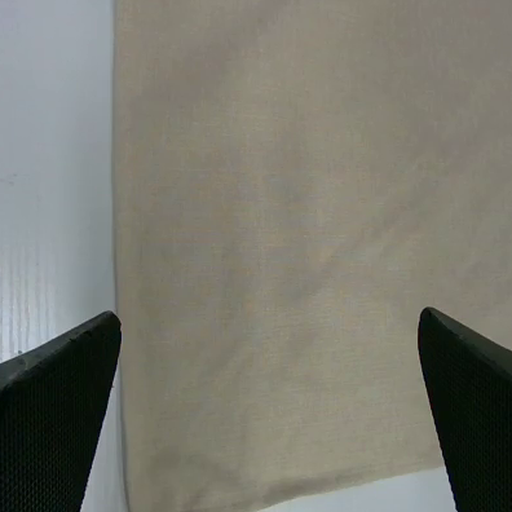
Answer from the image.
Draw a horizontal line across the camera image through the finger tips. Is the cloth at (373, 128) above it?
Yes.
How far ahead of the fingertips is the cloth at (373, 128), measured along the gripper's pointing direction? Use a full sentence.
Along the gripper's pointing direction, the cloth at (373, 128) lies ahead of the fingertips by 242 millimetres.
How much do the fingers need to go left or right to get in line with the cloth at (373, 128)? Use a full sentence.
To be in line with the cloth at (373, 128), the fingertips should slide 82 millimetres to the right.
